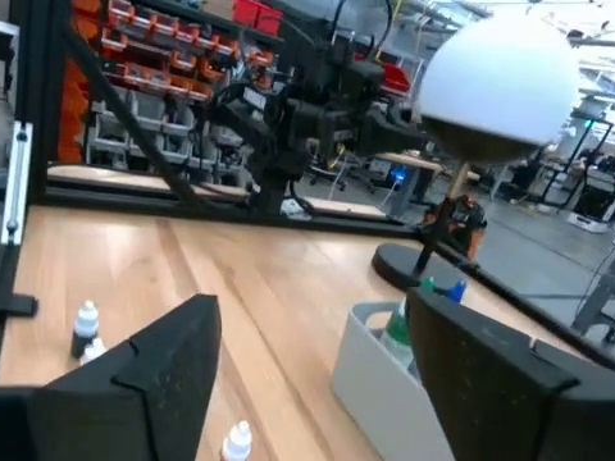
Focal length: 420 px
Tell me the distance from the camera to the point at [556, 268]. 437.7 centimeters
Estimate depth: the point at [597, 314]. 271.1 centimeters
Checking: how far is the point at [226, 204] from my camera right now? 68.3 centimeters
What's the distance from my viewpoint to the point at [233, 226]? 67.1 centimeters
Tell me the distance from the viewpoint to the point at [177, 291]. 45.3 centimeters
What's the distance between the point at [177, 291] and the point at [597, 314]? 300.9 centimeters
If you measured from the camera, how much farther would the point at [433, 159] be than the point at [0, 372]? 296.2 centimeters
